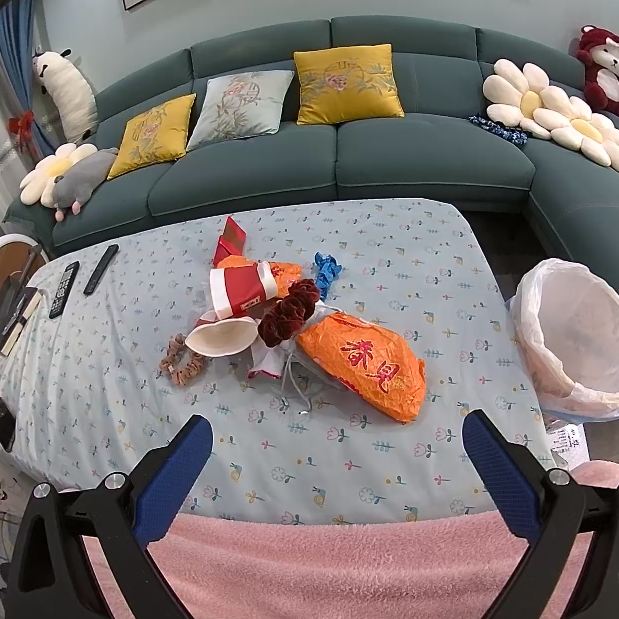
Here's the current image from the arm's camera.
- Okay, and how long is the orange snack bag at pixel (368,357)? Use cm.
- roughly 14.4 cm
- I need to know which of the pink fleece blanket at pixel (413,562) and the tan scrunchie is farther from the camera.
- the tan scrunchie
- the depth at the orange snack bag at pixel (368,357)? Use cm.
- roughly 32.6 cm
